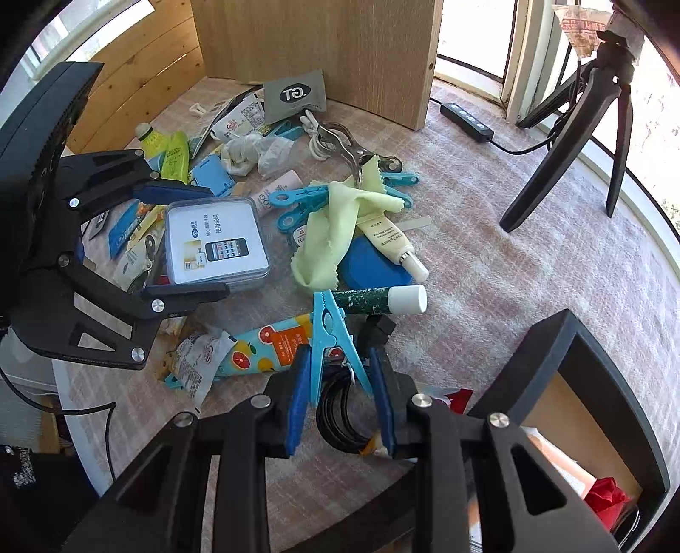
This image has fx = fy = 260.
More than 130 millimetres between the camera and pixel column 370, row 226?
yes
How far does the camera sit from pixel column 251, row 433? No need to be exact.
That's 6 centimetres.
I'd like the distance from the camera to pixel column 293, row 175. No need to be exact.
It's about 21 centimetres away.
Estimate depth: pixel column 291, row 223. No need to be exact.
Its depth is about 21 centimetres.
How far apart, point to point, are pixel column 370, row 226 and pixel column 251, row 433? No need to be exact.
Best guess: 15 centimetres.
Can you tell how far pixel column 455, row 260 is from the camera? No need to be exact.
I'd say 18 centimetres.
